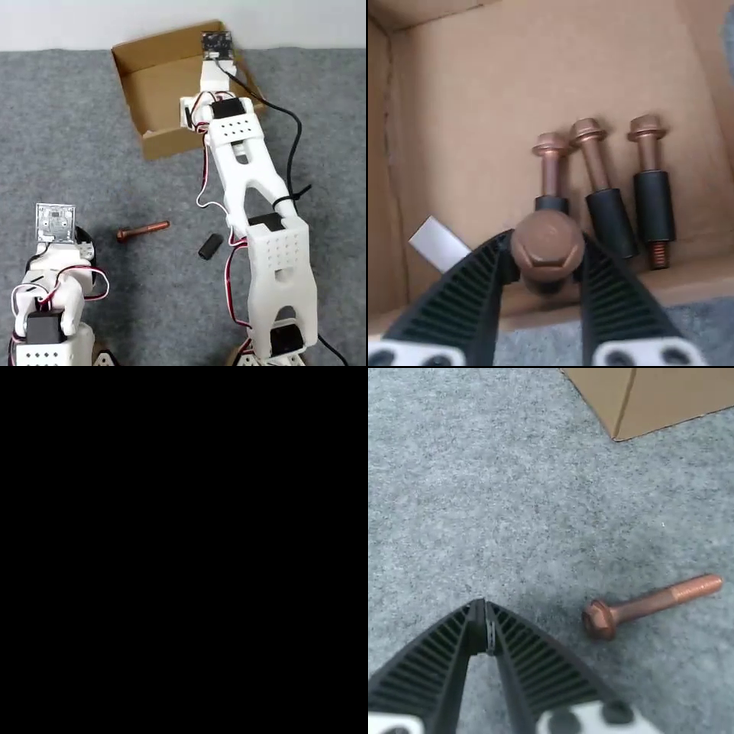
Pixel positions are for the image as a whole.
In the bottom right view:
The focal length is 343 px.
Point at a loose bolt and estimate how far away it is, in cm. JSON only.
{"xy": [649, 605], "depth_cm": 17.0}
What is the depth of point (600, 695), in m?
0.082
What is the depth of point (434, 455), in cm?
23.7
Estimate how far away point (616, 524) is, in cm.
20.3
